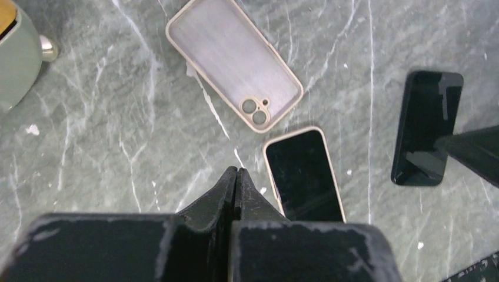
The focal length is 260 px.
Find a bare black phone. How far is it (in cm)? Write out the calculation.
Location: (433, 87)
Edges: (417, 186), (436, 71)
Size in the image = √((436 - 417)² + (186 - 71)²) = 117 px
Actual size ≈ 14.5 cm
Distance = focal length × actual size / size in the image = 260 × 14.5 / 117 = 32.2 cm
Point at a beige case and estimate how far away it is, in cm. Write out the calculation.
Location: (220, 43)
Edges: (209, 83), (262, 36)
Size in the image = √((262 - 209)² + (83 - 36)²) = 71 px
Actual size ≈ 7.9 cm
Distance = focal length × actual size / size in the image = 260 × 7.9 / 71 = 28.9 cm
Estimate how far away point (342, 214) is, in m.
0.319
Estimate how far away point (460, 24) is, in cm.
30.8
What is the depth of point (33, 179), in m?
0.274
